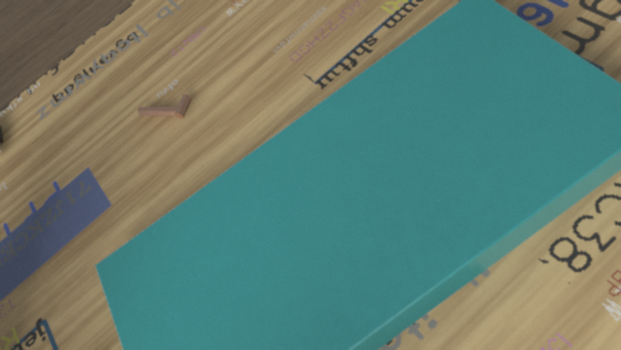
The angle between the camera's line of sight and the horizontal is 54 deg.
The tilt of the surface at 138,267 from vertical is 90 deg.
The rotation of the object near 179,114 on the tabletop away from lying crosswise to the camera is 15 deg.
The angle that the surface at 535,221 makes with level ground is 90 deg.
